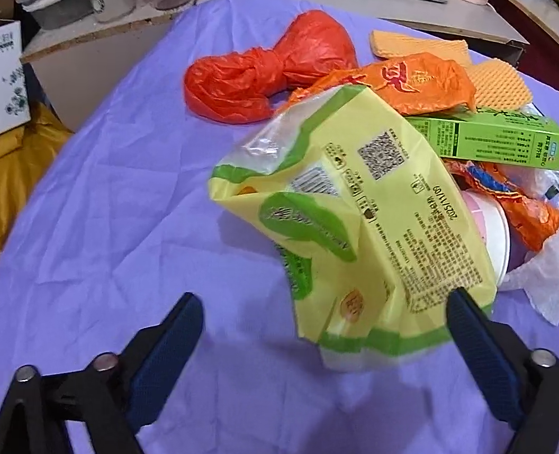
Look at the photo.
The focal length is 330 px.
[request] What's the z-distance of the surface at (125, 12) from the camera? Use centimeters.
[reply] About 43.7 cm
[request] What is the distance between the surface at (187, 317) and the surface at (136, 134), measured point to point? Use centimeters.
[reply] About 22.5 cm
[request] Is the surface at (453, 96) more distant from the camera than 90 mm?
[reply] Yes
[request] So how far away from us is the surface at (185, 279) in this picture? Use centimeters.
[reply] About 21.0 cm
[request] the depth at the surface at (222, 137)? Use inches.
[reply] About 10.4 in
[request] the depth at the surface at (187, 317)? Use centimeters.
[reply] About 9.9 cm
